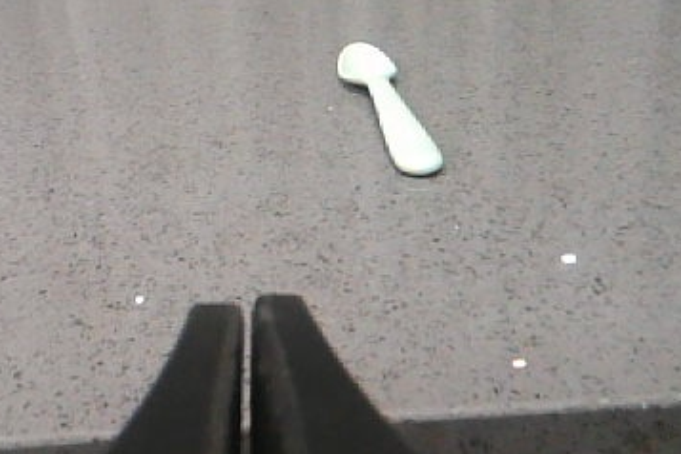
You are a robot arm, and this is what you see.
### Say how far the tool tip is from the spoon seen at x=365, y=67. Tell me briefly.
roughly 43.1 cm

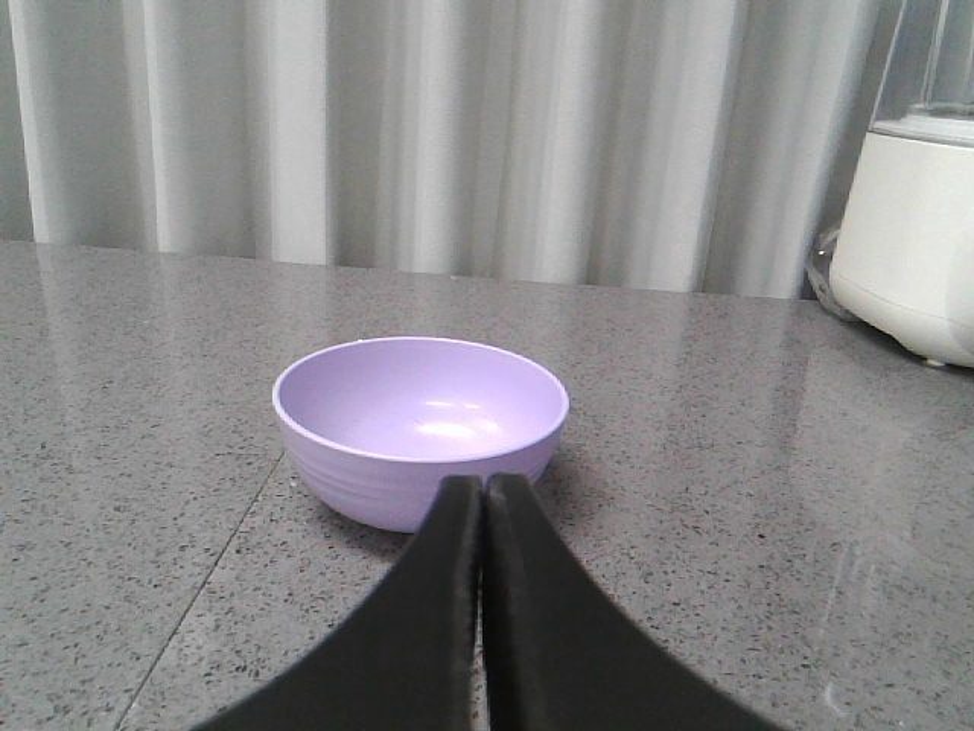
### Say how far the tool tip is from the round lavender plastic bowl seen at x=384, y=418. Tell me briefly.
roughly 28.2 cm

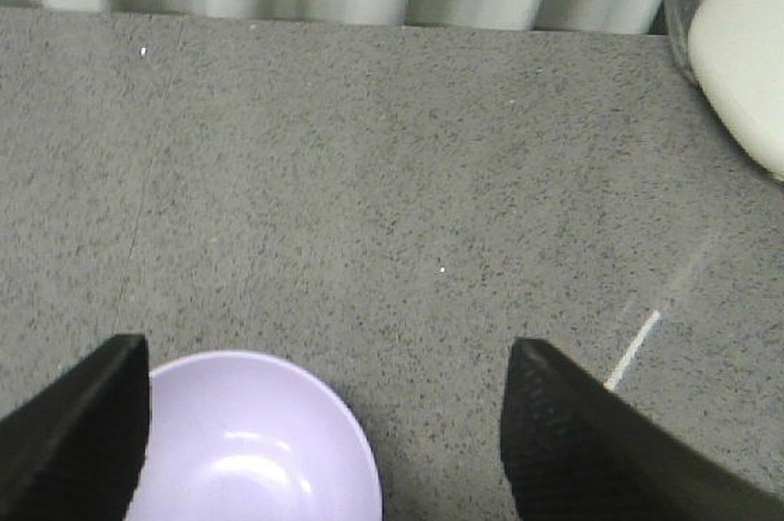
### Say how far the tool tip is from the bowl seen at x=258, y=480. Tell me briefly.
roughly 24.4 cm

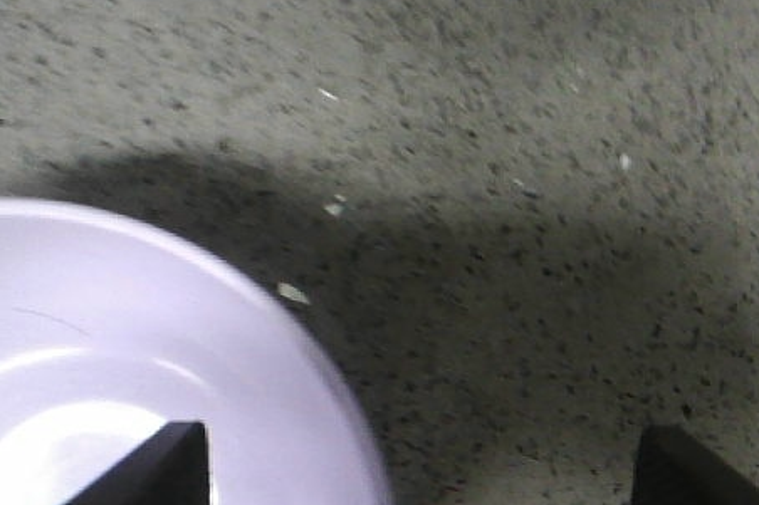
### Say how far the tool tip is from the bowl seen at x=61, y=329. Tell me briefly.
roughly 10.0 cm

